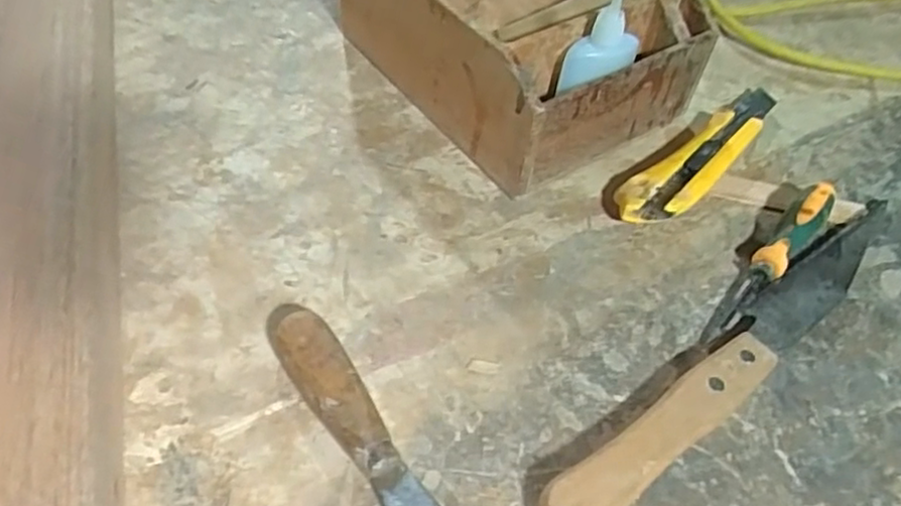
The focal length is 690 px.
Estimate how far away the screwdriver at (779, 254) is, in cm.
38.1
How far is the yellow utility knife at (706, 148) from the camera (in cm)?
43.3
